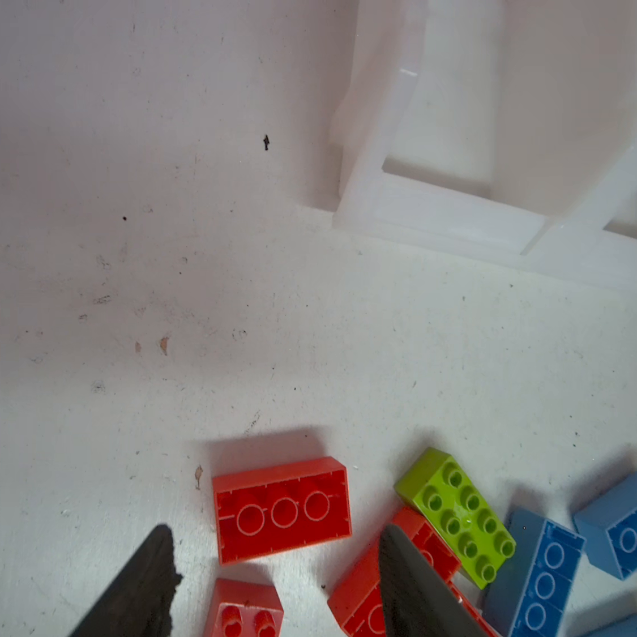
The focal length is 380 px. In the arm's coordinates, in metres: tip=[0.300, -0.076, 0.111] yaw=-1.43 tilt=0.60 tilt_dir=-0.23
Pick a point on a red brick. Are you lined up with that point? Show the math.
Red brick: at (282, 511)
Going straight down, the gripper lands at: (223, 457)
Error right in the image ≈ 0.026 m
Error up in the image ≈ -0.021 m
Image right, in the arm's axes = (cos(yaw), sin(yaw)) = (cos(-1.43), sin(-1.43)) = (0.140, -0.990)
Image up, in the arm's axes = (-sin(yaw), cos(yaw)) = (0.990, 0.140)
Move = error right × image right + error up × image up = 0.026 × (0.140, -0.990) + (-0.021) × (0.990, 0.140) = (-0.017, -0.029) m
Target = tip + move = (0.300, -0.076) + (-0.017, -0.029) = (0.283, -0.105) m
Length of the move = √((-0.017)² + (-0.029)²) = 0.034 m
Lined up (within 0.02 m)? 0.034 ≥ 0.02, so no
